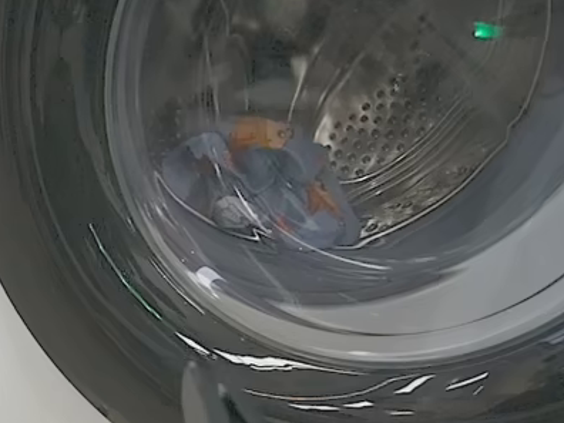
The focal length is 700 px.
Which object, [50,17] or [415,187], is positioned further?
[415,187]

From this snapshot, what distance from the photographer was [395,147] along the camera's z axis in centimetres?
51.9

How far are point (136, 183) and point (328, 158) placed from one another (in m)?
0.15

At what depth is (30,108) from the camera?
391 millimetres

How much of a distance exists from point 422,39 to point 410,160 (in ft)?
0.27

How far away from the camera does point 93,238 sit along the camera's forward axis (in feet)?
1.41

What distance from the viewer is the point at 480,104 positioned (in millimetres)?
491

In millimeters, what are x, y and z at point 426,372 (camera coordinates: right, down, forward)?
(87, 101, 466)

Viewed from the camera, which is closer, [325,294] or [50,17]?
[50,17]

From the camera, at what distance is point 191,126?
19.63 inches

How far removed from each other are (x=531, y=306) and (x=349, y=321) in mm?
109

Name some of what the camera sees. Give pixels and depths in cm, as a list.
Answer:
- clothes (269, 185): 55.7 cm

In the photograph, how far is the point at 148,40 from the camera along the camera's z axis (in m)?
0.43

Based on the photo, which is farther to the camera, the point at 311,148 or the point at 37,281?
the point at 311,148

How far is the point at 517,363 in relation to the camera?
465mm

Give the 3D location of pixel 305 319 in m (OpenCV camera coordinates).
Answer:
(0.015, 0.075, 0.493)

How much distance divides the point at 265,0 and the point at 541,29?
157mm

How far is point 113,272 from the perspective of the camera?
43.7 cm
